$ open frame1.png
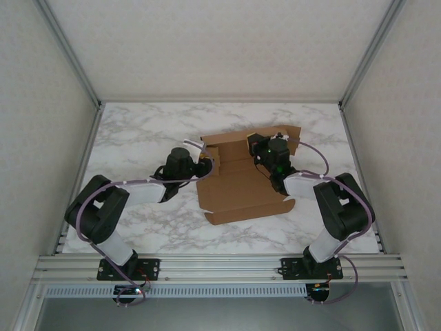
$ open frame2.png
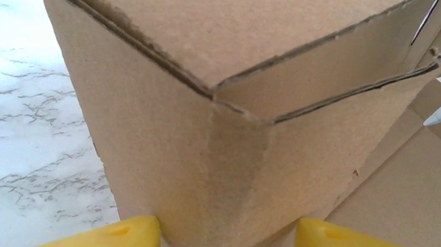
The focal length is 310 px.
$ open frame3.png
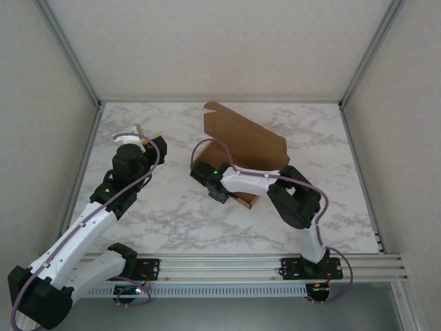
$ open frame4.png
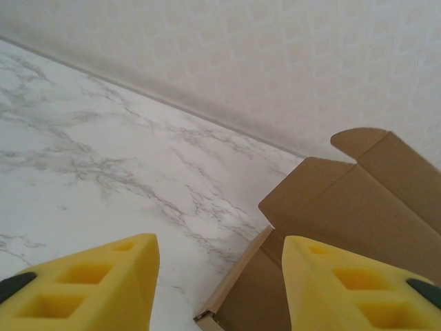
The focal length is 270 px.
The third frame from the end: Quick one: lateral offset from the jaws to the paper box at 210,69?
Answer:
0.3 centimetres left
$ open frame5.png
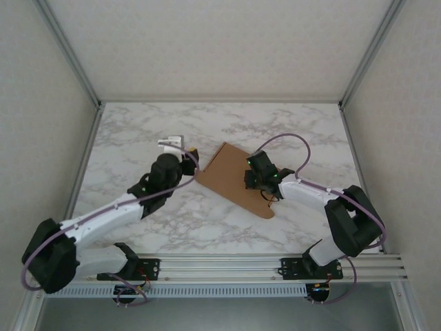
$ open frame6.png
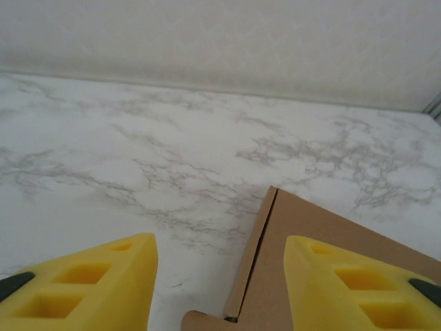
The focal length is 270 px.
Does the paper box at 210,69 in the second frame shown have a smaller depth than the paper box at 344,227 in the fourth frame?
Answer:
yep
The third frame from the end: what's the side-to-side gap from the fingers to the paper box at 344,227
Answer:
13.9 centimetres right
